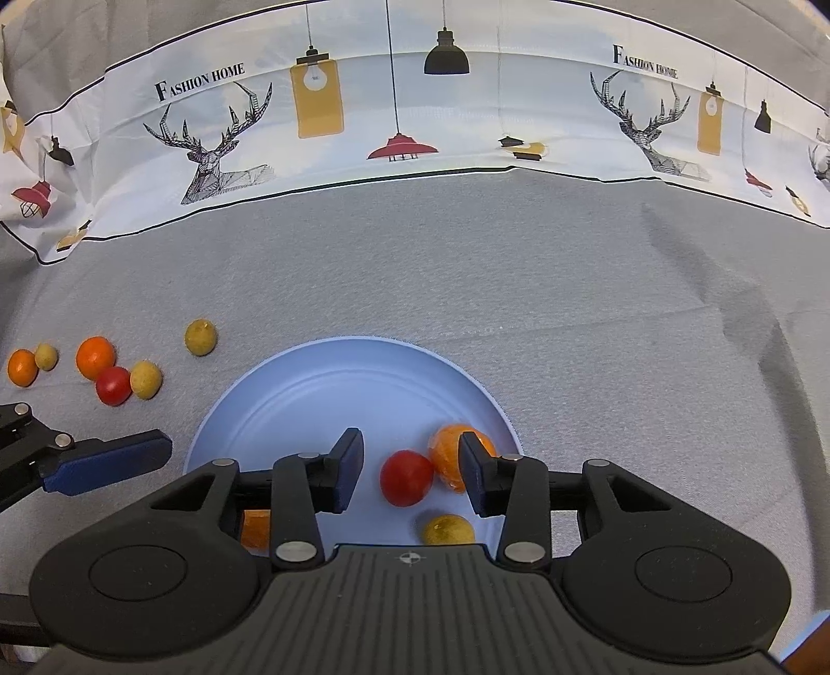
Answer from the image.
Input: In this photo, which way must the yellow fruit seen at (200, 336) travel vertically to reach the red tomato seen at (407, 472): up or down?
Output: down
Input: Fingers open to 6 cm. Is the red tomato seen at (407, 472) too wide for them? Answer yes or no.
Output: No
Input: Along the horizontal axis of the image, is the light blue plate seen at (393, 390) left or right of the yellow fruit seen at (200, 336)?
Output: right
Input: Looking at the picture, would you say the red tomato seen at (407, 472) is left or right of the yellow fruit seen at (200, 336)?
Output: right
